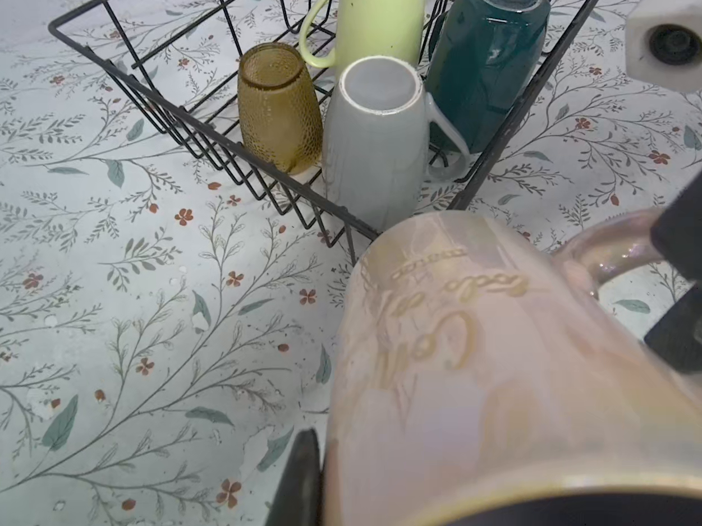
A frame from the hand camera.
What's the straight distance from the pink mug @ (x=473, y=369) over to point (x=569, y=98)?
(A) 0.45 m
(B) 0.13 m
(C) 0.85 m
(D) 0.24 m
A
Checking: how far is point (x=569, y=98) from my camera right now?
(A) 0.42 m
(B) 2.94 m
(C) 1.53 m
(D) 0.80 m
A
Of the pink mug @ (x=473, y=369) and point (x=117, y=404), which is a longer way from the camera?
(A) point (x=117, y=404)
(B) the pink mug @ (x=473, y=369)
A
What's the distance to point (x=336, y=501) from the camera position?
(A) 0.03 m
(B) 0.06 m
B
Estimate the distance between the camera and point (x=304, y=370).
(A) 0.16 m
(B) 0.28 m
B
